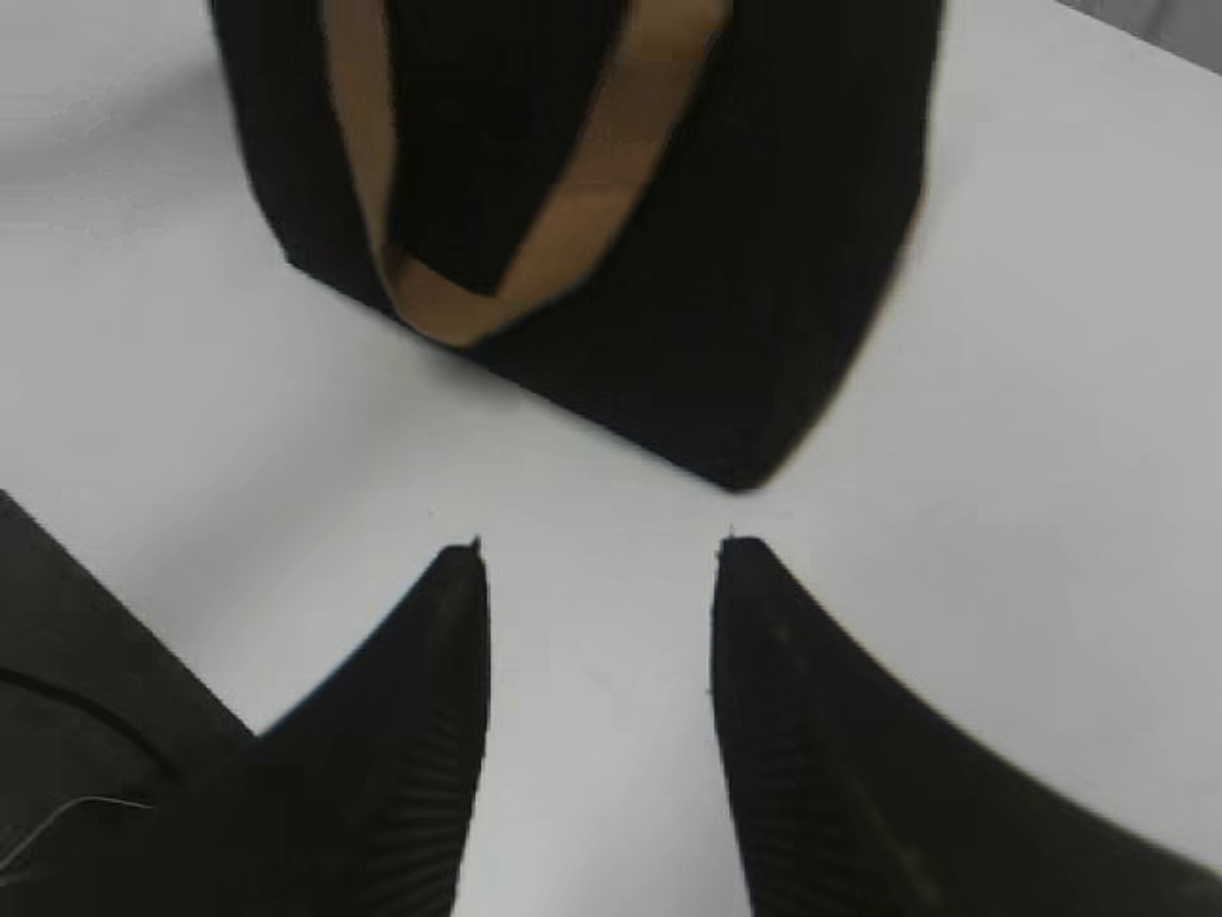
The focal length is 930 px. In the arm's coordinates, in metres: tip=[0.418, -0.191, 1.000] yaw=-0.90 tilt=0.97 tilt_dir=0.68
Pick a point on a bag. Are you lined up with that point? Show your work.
Bag: at (762, 287)
Going straight down, the gripper lands at: (603, 860)
Gap right in the picture ≈ 0.053 m
Gap up in the picture ≈ 0.154 m
Picture right, in the arm's axes = (cos(yaw), sin(yaw)) = (cos(-0.90), sin(-0.90)) = (0.622, -0.783)
Picture up, in the arm's axes = (-sin(yaw), cos(yaw)) = (0.783, 0.622)
Move = gap right · picture right + gap up · picture up = 0.053 · (0.622, -0.783) + 0.154 · (0.783, 0.622) = (0.154, 0.054) m
Target = tip + move = (0.418, -0.191) + (0.154, 0.054) = (0.572, -0.137) m
Length of the move = √(0.154² + 0.054²) = 0.163 m
Lined up (within 0.02 m)? 0.163 ≥ 0.02, so no
